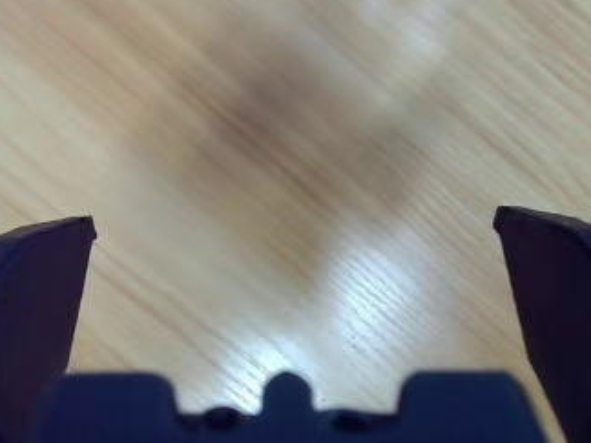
[INFO] pixel [272, 332] observed depth: 23.7 centimetres.
[INFO] pixel [227, 28] z-depth: 22.9 centimetres.
[INFO] direct distance pixel [227, 28]–pixel [276, 219]: 8.2 centimetres.
[INFO] pixel [318, 350] camera depth: 23.7 centimetres.
[INFO] pixel [276, 219] observed depth: 23.3 centimetres.
